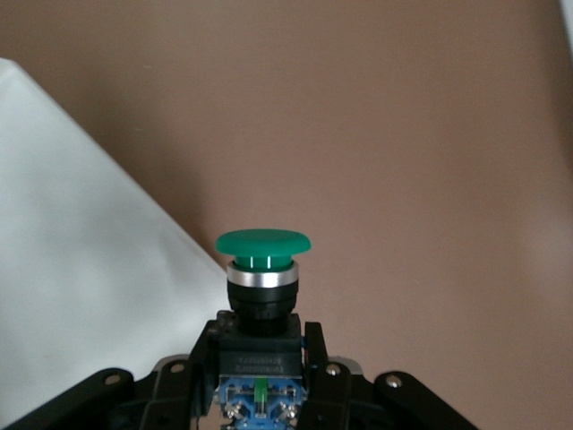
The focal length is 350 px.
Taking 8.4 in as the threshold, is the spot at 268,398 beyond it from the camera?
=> No.
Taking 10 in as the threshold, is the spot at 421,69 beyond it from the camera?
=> Yes.
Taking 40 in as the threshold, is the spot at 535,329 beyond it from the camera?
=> No.
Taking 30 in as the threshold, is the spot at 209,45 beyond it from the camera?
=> No.
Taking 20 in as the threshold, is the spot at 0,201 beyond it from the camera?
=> No.
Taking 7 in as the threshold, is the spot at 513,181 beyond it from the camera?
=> Yes.
